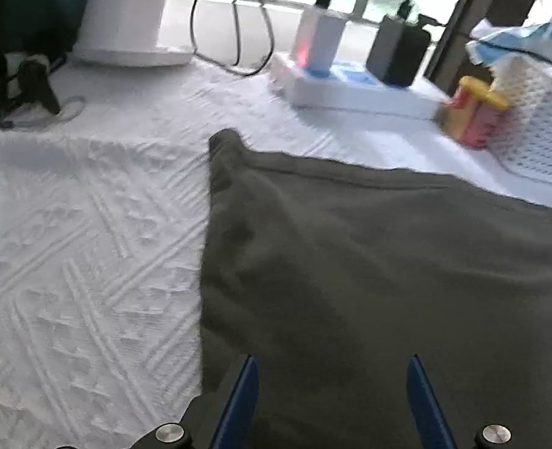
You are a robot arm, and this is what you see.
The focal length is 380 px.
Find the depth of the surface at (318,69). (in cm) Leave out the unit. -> 31.4
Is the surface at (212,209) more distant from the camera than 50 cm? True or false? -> False
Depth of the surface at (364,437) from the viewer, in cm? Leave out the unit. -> 12.0
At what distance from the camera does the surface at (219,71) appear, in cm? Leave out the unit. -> 33.0
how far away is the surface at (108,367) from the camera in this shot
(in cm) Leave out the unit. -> 12.9
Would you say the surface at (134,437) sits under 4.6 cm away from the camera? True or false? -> False
